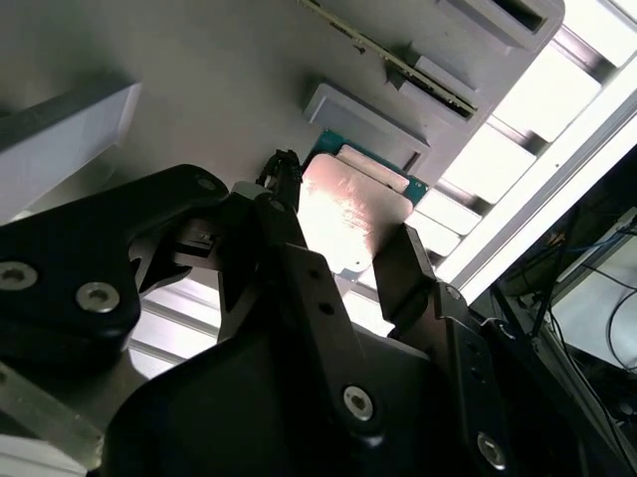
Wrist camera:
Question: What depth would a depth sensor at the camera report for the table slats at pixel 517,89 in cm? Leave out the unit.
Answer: 17.6

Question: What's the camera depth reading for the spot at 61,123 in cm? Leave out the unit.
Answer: 12.4

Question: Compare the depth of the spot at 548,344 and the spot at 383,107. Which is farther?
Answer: spot at 548,344

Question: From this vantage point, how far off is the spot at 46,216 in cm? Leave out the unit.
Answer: 7.5

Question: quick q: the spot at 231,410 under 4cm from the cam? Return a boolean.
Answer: false

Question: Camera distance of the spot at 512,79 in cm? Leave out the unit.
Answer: 16.9

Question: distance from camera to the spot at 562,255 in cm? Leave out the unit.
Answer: 101.1

